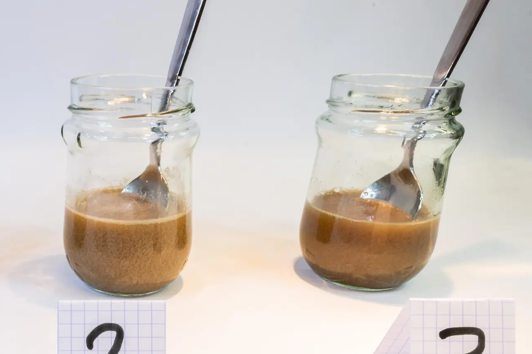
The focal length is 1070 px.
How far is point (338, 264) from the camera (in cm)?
48.8
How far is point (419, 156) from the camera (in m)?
0.48
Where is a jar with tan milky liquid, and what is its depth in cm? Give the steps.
Location: (109, 165)
Opposite edges: (125, 295), (128, 75)
Size in the image = sqrt((128 - 125)^2 + (295 - 75)^2) = 220 px
Real size ≈ 9.6 cm
Distance = focal length * real size / size in the image = 1070 * 9.6 / 220 = 46.7 cm
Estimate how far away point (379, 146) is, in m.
0.48
